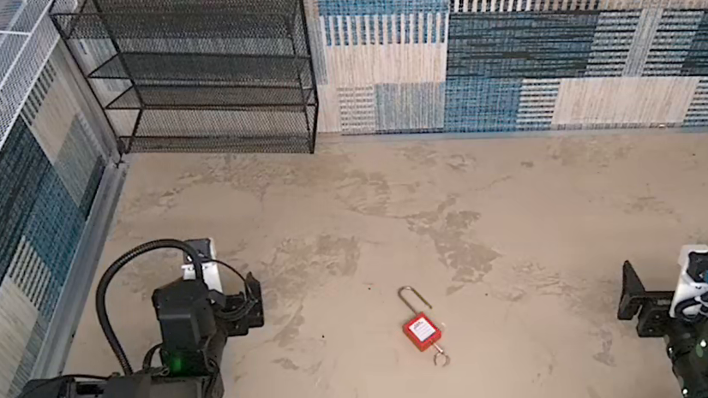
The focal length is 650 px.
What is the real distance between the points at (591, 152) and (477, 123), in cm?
22.3
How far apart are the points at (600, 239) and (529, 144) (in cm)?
24.6
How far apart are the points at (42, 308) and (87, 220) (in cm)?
20.8
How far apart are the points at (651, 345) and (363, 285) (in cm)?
44.2
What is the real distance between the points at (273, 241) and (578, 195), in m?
0.53
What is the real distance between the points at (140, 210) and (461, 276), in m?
0.57
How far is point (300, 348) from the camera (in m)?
0.96
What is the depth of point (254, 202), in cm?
114.1
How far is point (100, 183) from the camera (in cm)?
123.3
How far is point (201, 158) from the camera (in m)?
1.21
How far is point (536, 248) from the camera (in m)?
1.07
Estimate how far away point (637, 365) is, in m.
0.93
